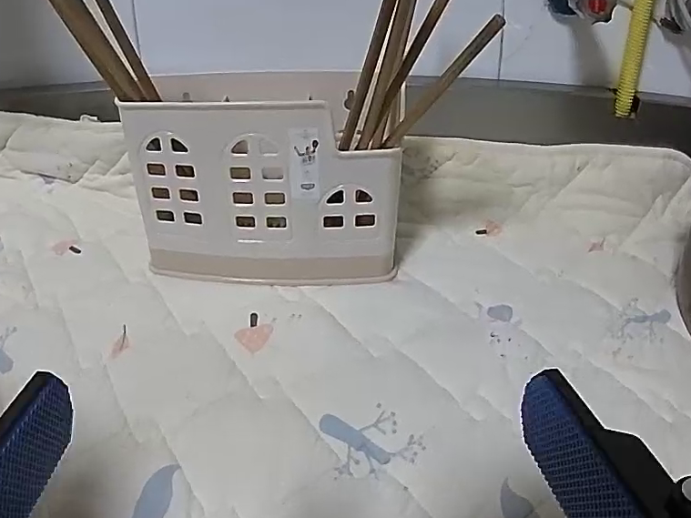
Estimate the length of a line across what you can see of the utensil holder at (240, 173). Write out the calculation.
Real size ≈ 18.6 cm
Opposite edges: (134, 178), (399, 178)
Size in the image = 399 − 134 = 265 px
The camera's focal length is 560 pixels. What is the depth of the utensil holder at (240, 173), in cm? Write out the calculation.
Distance from the camera = focal length × real size ÷ size in the image = 560 × 18.6 ÷ 265 = 39.3 cm
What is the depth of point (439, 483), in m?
0.260
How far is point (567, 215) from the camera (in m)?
0.453
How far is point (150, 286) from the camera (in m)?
0.417
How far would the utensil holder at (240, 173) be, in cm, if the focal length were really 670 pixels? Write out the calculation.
Distance from the camera = focal length × real size ÷ size in the image = 670 × 18.6 ÷ 265 = 47.0 cm
